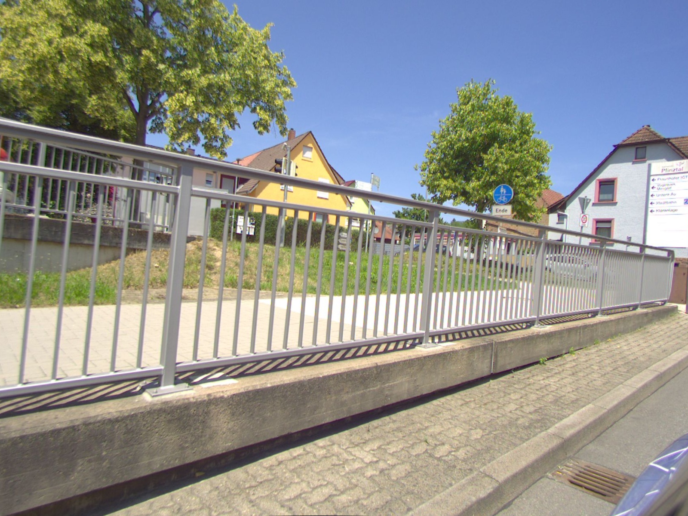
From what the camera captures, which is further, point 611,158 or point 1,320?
point 611,158

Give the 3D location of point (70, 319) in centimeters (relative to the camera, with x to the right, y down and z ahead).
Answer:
(-287, 62, 433)

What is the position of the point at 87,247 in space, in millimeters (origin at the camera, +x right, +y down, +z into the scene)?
(-4259, -159, 6860)

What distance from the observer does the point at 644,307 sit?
890 cm

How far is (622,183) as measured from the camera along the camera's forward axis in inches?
1224

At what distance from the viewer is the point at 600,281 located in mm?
7275

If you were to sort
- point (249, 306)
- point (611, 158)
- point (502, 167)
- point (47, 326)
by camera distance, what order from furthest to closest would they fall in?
point (611, 158) > point (502, 167) > point (249, 306) > point (47, 326)

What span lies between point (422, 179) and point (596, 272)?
13.8 m

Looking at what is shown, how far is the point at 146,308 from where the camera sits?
5.22m

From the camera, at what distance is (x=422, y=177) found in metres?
18.9

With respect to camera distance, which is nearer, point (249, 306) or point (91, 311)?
point (91, 311)

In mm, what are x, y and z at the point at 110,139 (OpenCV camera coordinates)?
(-1173, -573, 2072)

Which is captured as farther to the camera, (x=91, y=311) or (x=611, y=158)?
(x=611, y=158)

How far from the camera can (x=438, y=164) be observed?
63.0ft

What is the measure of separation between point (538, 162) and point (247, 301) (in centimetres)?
1494

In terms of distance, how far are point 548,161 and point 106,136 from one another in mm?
20220

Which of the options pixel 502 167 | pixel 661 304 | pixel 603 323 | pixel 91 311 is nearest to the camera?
pixel 91 311

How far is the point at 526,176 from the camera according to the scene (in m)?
17.3

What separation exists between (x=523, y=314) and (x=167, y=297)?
5465mm

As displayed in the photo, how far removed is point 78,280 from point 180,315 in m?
2.27

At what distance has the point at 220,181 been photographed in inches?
1331

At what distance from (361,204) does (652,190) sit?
50.8m

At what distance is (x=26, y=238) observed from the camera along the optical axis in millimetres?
6016
